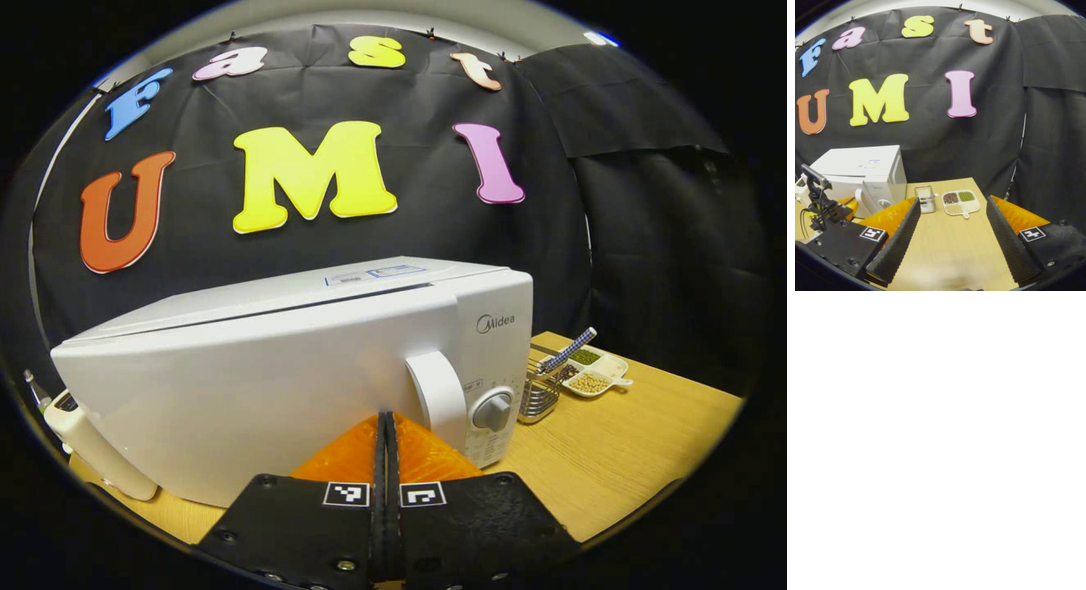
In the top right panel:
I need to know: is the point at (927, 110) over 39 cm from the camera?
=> Yes.
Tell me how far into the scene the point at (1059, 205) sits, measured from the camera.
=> 48.4 cm.
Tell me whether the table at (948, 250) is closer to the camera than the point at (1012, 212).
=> No.
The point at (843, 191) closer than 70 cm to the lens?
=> Yes.
